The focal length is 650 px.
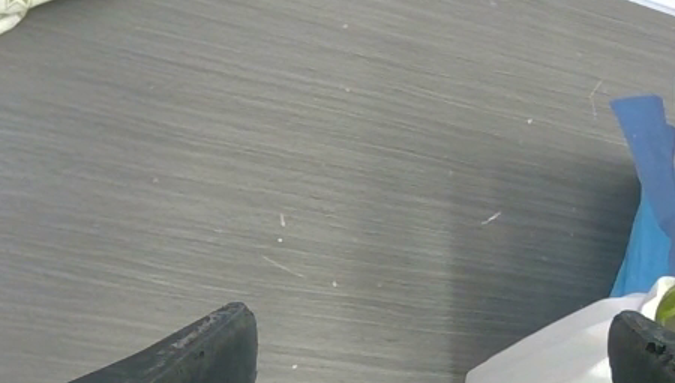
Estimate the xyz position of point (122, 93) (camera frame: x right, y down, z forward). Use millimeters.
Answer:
(-169, -77, 560)

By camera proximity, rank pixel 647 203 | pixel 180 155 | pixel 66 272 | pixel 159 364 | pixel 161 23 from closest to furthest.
pixel 159 364, pixel 647 203, pixel 66 272, pixel 180 155, pixel 161 23

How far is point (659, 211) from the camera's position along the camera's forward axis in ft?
1.33

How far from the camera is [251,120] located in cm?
57.3

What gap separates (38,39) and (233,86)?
15.2cm

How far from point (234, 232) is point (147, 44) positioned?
18.3 centimetres

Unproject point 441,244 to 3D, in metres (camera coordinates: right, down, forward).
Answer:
(0.091, 0.046, 0.556)

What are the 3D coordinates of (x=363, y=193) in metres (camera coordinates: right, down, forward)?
(0.024, 0.002, 0.564)

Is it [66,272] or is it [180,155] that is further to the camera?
[180,155]

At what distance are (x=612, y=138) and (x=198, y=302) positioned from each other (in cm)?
44.0

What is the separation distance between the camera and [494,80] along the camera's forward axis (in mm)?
650

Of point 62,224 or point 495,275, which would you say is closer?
point 62,224

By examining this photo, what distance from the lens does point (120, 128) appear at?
54.7cm

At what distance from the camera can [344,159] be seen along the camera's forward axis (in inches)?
22.62

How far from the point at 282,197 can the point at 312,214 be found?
0.091 feet

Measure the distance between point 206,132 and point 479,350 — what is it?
288 mm

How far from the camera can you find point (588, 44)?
0.70m

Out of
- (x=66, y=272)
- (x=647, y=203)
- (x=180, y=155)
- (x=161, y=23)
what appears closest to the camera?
(x=647, y=203)

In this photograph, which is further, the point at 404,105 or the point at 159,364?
the point at 404,105

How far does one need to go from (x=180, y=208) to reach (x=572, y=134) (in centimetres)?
38.3

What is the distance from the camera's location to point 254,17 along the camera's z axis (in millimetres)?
622

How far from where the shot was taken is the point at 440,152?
1.960 ft

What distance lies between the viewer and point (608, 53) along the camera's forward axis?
703 millimetres
